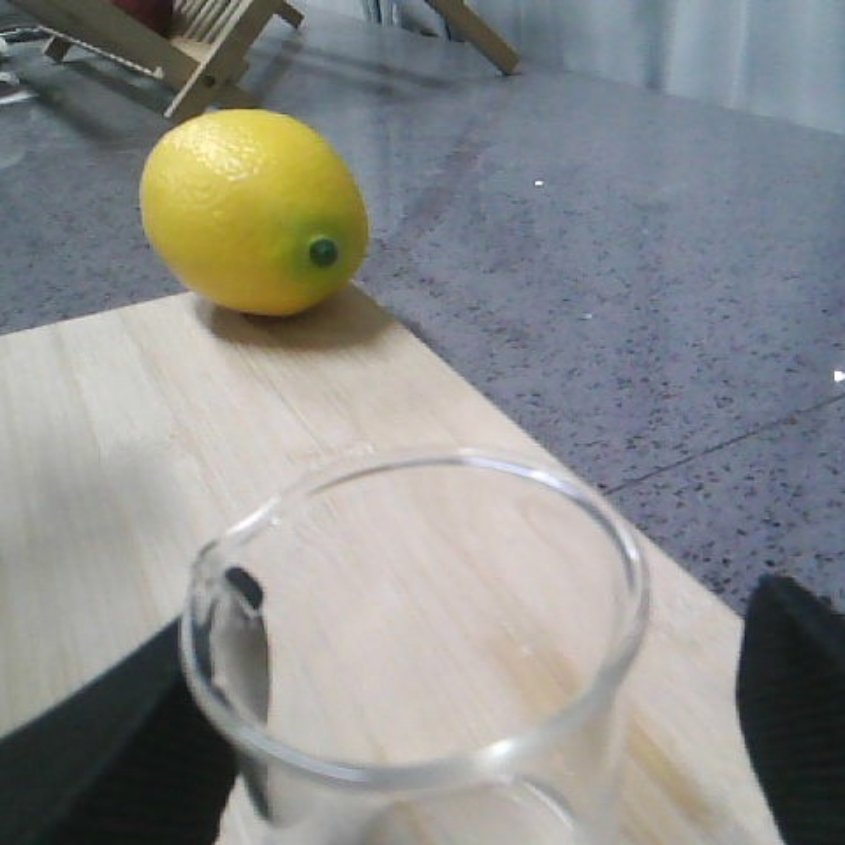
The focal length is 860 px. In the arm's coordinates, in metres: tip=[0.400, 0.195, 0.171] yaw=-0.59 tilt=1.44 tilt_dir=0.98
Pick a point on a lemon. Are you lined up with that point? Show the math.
Lemon: at (250, 203)
Going straight down, the gripper lands at: (529, 810)
Error right in the picture ≈ -0.073 m
Error up in the picture ≈ 0.162 m
Picture right, in the arm's axes = (cos(yaw), sin(yaw)) = (cos(-0.59), sin(-0.59)) = (0.831, -0.556)
Picture up, in the arm's axes = (-sin(yaw), cos(yaw)) = (0.556, 0.831)
Move = error right · picture right + error up · picture up = -0.073 · (0.831, -0.556) + 0.162 · (0.556, 0.831) = (0.029, 0.175) m
Goal = tip + move = (0.400, 0.195) + (0.029, 0.175) = (0.429, 0.370) m
Distance to move = √(0.029² + 0.175²) = 0.177 m
Lined up (within 0.02 m)? 0.177 ≥ 0.02, so no
